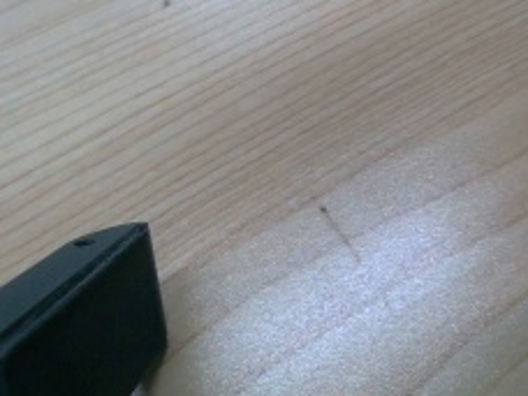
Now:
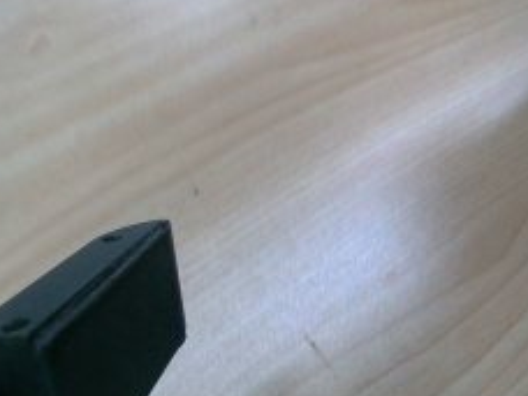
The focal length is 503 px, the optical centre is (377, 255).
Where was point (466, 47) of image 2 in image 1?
out of view
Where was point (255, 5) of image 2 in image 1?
out of view
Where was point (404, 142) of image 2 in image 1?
out of view
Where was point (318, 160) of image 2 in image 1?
out of view
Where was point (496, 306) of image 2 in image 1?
out of view
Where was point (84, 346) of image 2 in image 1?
on the gripper
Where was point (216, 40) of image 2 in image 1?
out of view
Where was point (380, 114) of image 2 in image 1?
out of view
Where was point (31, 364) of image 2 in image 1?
on the gripper
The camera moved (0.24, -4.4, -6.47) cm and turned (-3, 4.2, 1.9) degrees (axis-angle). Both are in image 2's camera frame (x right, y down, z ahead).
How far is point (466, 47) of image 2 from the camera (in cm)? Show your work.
Same point in image 1: out of view, so can't triangulate
Depth by eye ≈ 21.1 cm
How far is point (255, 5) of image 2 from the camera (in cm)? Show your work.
Same point in image 1: out of view, so can't triangulate
Depth by eye ≈ 21.0 cm
